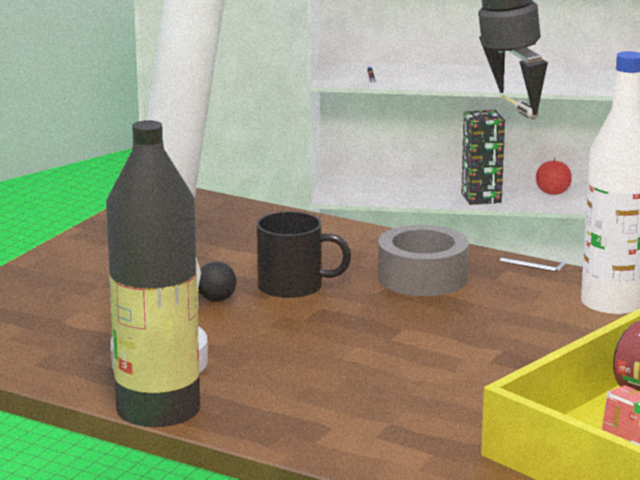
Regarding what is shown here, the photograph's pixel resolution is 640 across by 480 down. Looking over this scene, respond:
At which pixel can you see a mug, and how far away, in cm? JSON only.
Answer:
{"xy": [294, 254], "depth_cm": 212.2}

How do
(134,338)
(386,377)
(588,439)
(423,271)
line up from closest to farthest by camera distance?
(588,439), (134,338), (386,377), (423,271)

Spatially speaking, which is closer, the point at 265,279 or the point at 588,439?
the point at 588,439

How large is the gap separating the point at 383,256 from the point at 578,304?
0.780 feet

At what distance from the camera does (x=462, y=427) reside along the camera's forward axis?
1.846 metres

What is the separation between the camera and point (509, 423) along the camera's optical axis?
1.753 metres

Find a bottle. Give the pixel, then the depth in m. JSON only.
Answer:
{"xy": [153, 286], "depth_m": 1.787}

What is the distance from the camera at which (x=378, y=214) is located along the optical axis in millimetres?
4046

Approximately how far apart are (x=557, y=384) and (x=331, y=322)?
33.6 centimetres

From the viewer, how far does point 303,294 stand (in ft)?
7.039

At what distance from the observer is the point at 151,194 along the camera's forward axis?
176.0cm

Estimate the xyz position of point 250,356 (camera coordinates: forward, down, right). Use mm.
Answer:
(1998, 129, -77)

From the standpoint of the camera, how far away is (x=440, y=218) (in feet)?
13.237

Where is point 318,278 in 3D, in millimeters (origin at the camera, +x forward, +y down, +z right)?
(2157, 46, -2)

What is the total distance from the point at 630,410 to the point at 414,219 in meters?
2.317

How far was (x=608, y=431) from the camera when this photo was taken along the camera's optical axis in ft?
5.769

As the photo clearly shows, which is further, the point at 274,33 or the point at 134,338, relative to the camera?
the point at 274,33

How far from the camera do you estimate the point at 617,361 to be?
1.833 meters

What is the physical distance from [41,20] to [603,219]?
2.876 metres
